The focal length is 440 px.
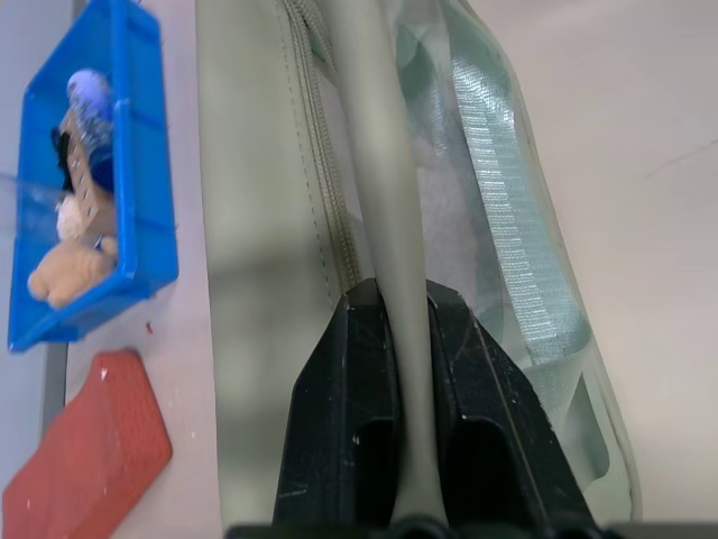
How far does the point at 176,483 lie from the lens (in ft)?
1.189

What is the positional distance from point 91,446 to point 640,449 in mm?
407

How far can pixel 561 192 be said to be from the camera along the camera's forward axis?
0.717ft

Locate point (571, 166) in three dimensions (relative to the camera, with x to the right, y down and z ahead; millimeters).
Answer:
(105, -52, 218)

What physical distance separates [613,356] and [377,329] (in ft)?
0.556

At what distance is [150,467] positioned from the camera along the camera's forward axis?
0.363 metres

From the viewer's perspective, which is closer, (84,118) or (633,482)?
(633,482)

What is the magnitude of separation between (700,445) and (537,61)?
19.7 cm

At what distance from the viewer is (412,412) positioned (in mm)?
64

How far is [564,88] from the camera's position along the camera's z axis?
0.226 m

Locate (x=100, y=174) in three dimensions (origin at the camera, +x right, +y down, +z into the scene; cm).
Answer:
(-27.1, -10.1, 45.8)

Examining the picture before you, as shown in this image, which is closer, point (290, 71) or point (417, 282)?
point (417, 282)

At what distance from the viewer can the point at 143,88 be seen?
0.452m

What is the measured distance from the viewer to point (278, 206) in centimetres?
10.6

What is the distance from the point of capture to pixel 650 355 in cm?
18.8

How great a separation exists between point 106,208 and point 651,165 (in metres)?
0.481

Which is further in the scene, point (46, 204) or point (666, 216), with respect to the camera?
point (46, 204)

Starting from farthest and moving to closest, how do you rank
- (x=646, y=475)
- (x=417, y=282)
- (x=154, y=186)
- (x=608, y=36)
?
1. (x=154, y=186)
2. (x=608, y=36)
3. (x=646, y=475)
4. (x=417, y=282)

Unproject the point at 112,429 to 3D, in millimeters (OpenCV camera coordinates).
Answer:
(-204, 131, 360)

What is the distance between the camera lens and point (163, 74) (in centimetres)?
48.5

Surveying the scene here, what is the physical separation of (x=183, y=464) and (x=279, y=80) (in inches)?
13.67

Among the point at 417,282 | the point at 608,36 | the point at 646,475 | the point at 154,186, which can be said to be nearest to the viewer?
the point at 417,282

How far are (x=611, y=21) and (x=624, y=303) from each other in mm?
142
